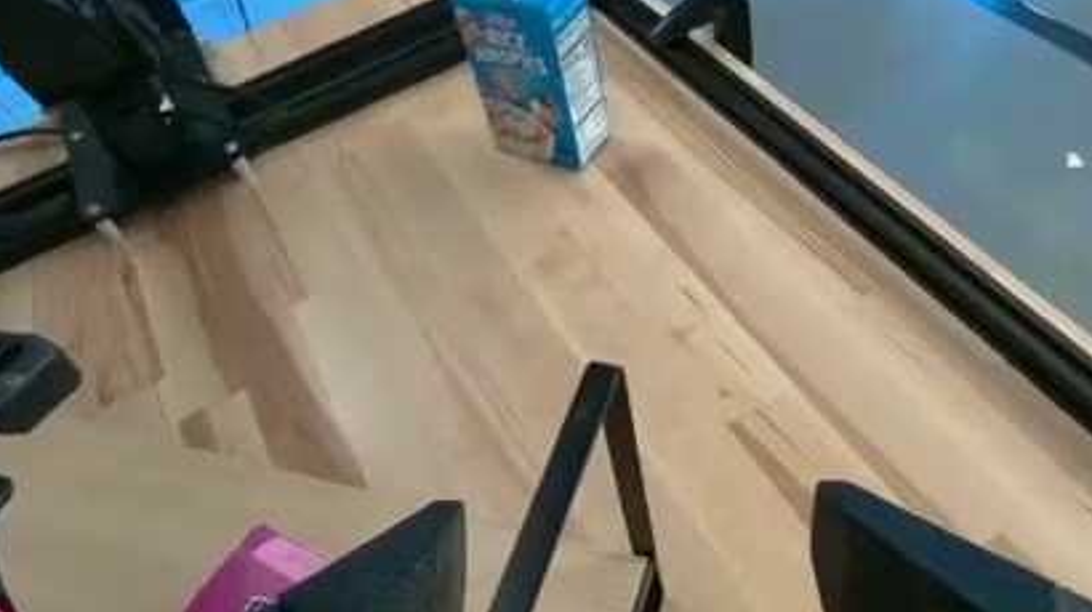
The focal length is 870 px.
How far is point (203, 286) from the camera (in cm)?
58.6
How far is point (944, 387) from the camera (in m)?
0.442
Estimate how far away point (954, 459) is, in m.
0.417
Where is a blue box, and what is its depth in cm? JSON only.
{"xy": [523, 1], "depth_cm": 50.2}
